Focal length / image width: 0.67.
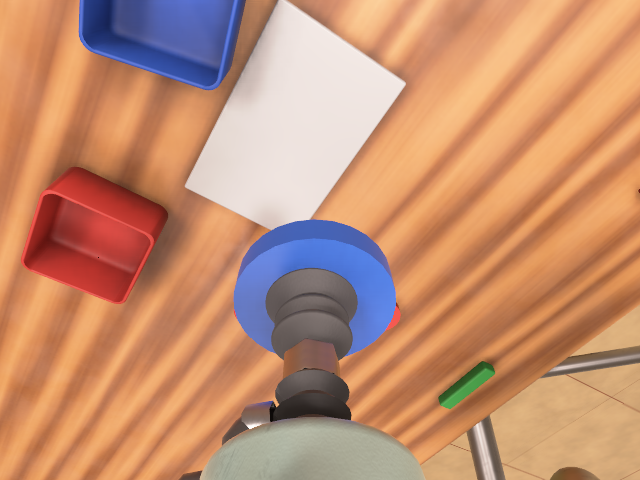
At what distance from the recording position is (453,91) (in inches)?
13.42

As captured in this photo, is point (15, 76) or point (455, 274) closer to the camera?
point (15, 76)

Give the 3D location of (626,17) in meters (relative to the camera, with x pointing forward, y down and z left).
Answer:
(0.314, -0.160, -0.221)

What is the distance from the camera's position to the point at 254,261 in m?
0.110

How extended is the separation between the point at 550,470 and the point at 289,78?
8.050ft

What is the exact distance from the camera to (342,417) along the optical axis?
8.7 centimetres

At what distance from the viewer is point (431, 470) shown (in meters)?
2.093

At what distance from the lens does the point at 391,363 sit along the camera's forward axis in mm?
517

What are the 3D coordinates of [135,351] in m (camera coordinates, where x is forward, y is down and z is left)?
(0.499, 0.128, 0.211)

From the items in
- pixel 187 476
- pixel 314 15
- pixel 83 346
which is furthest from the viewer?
pixel 83 346

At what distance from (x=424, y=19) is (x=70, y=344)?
485mm

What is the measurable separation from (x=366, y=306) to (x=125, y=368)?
1.586 feet

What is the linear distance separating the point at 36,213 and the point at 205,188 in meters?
0.130

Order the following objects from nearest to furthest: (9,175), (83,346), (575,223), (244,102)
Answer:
1. (244,102)
2. (9,175)
3. (575,223)
4. (83,346)

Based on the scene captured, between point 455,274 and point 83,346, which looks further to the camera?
point 83,346

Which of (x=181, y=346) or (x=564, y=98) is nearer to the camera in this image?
(x=564, y=98)

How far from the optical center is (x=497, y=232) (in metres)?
0.415

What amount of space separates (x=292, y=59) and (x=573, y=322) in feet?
1.348

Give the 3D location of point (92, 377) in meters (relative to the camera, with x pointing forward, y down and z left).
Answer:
(0.523, 0.165, 0.273)

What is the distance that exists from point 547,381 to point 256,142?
5.906 ft

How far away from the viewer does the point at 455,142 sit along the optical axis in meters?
0.364

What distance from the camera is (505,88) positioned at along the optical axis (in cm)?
34.0

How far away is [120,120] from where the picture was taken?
35.0cm
